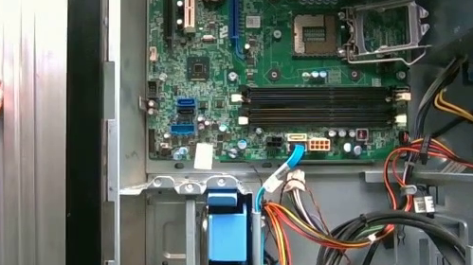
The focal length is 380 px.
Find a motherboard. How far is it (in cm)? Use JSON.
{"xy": [285, 27], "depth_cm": 35.7}
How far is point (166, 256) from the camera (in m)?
0.368
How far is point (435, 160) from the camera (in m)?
0.329
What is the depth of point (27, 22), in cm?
38.2
